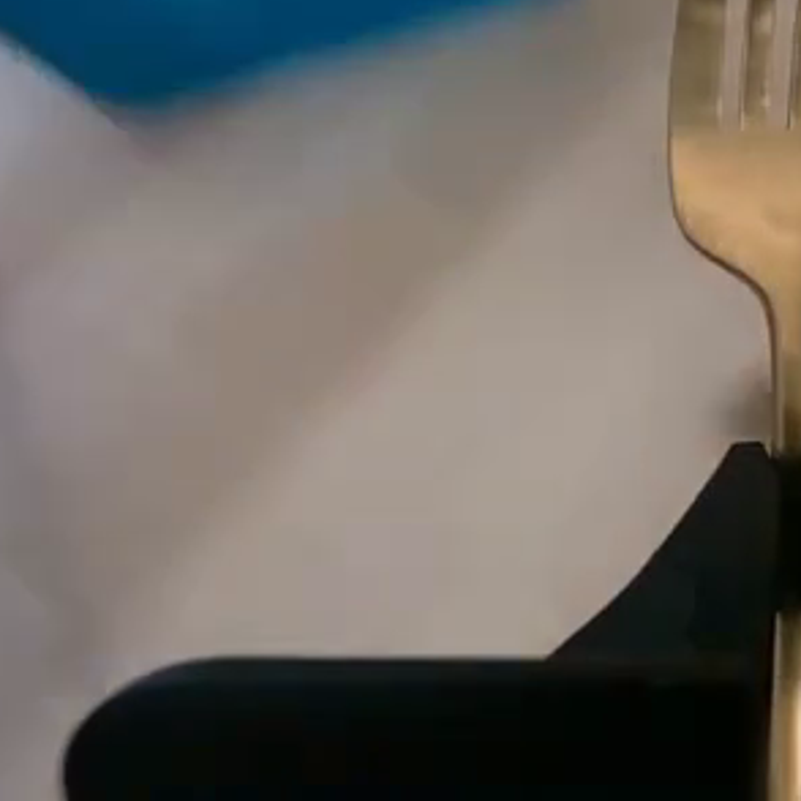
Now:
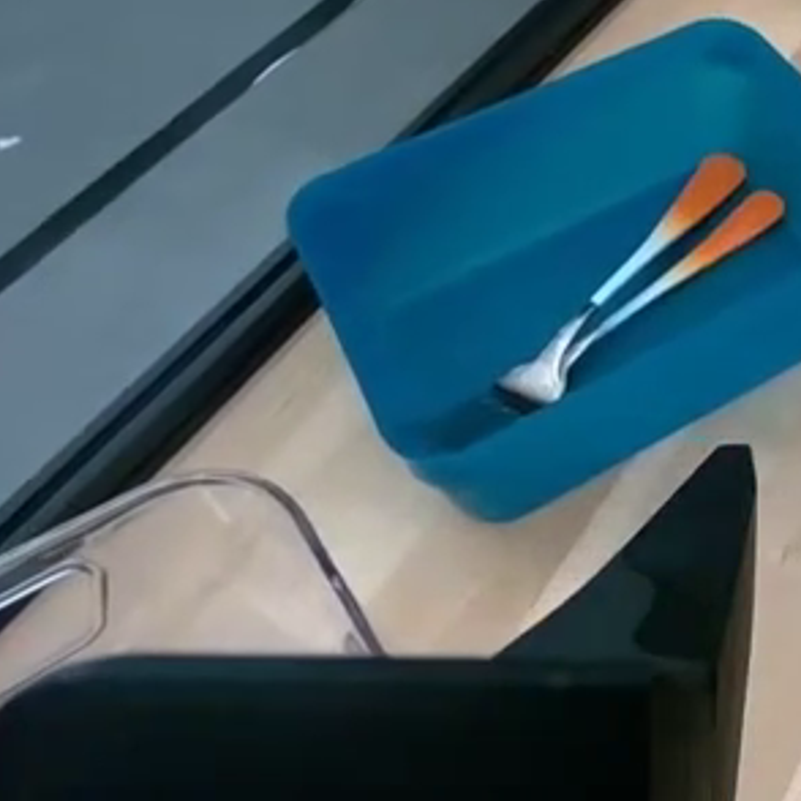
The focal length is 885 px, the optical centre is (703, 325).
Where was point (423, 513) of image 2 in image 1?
[48, 92]
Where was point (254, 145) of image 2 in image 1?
out of view
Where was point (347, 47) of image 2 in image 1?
out of view
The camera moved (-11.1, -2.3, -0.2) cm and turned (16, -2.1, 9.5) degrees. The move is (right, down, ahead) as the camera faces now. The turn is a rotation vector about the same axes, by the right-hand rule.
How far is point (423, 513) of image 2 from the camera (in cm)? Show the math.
Match in image 1: (48, 92)
Lens distortion: too large to triangulate
Depth by eye ≈ 30.0 cm
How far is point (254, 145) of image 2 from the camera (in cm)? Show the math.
Match in image 1: out of view, so can't triangulate
Depth by eye ≈ 161.8 cm
